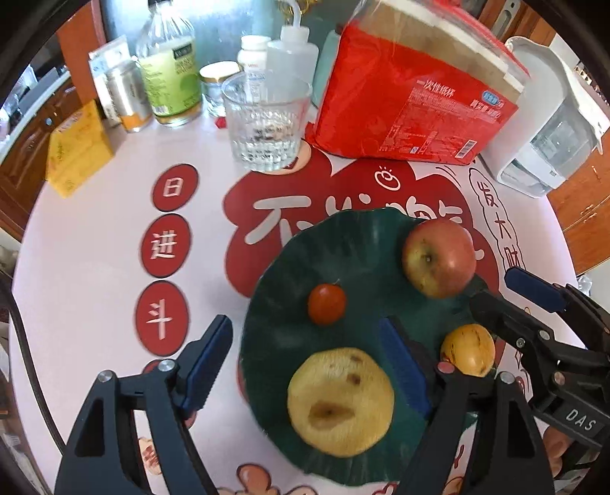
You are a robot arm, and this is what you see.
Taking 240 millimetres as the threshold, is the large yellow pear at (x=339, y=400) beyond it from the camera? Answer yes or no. no
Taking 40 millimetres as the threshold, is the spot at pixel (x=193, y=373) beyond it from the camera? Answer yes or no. yes
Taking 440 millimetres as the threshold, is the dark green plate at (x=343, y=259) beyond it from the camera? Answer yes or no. no
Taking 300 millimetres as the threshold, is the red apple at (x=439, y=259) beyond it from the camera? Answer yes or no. no
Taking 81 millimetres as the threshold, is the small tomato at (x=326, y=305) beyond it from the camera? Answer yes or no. yes
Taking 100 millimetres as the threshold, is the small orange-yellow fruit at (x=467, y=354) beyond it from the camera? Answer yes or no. yes
